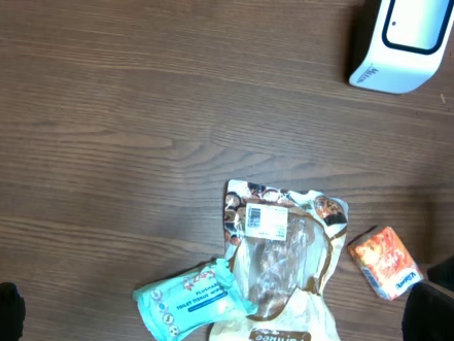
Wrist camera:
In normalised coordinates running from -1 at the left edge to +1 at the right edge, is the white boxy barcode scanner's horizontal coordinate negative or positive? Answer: Positive
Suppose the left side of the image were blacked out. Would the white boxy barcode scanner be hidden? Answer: No
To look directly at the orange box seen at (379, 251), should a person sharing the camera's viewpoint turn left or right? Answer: Right
